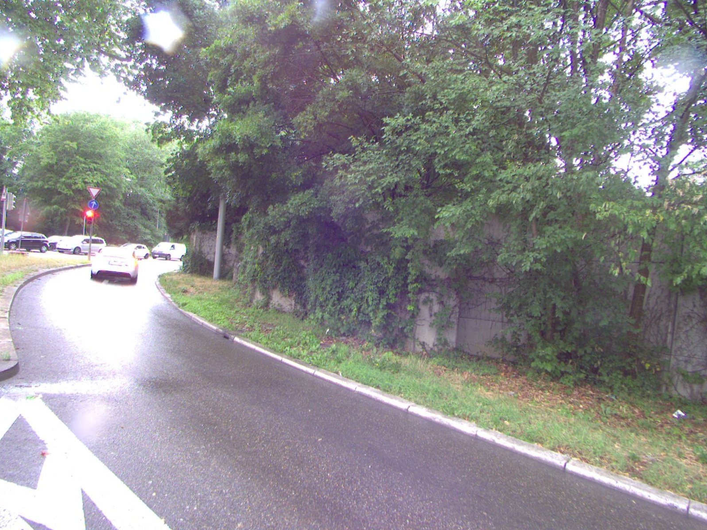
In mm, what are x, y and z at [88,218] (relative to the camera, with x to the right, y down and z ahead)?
(-35086, -5948, 56525)

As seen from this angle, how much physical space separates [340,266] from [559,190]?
5600 millimetres

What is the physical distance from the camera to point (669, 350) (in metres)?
7.55

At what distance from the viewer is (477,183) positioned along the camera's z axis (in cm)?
589

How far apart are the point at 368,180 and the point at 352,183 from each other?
0.31m

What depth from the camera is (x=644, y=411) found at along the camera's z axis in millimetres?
6381

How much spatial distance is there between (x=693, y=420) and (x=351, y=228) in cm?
602

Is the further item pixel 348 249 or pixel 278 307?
pixel 278 307

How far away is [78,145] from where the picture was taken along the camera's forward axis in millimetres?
53487

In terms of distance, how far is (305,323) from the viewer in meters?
10.9

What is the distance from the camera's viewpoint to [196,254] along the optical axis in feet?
80.8

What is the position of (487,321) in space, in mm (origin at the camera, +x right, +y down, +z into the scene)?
(3110, 1263, 10218)

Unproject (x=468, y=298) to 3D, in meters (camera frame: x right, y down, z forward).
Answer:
(2.57, 0.73, 9.85)

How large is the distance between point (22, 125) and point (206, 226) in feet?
36.7

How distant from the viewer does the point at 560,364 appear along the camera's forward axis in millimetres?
7777

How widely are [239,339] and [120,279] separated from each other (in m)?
13.2

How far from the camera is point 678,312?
7554 millimetres

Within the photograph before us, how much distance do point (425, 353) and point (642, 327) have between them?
394 cm

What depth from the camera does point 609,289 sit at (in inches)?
289

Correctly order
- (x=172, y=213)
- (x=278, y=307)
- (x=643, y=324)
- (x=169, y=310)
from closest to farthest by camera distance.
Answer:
(x=643, y=324), (x=169, y=310), (x=278, y=307), (x=172, y=213)

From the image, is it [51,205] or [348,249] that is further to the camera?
[51,205]

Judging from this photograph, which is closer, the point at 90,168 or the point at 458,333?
the point at 458,333

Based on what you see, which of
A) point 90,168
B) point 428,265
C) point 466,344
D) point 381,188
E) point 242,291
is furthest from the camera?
point 90,168
